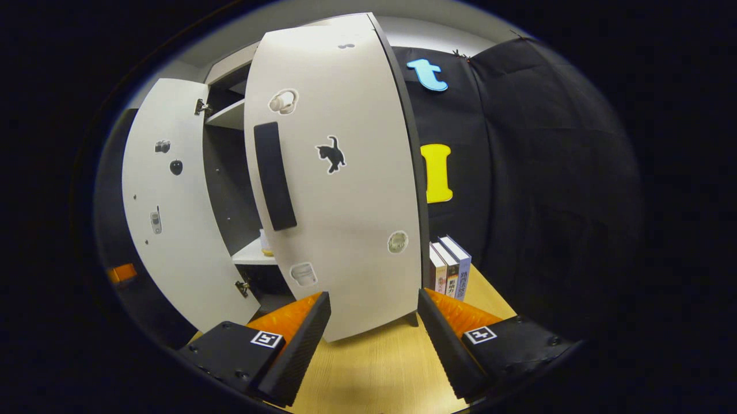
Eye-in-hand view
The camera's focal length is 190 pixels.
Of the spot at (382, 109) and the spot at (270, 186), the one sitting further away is the spot at (382, 109).
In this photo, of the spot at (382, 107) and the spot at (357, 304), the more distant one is the spot at (357, 304).
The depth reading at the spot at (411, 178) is 30.1 cm.
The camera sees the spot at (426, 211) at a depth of 32.7 cm.
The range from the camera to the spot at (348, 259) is 28.4 cm.
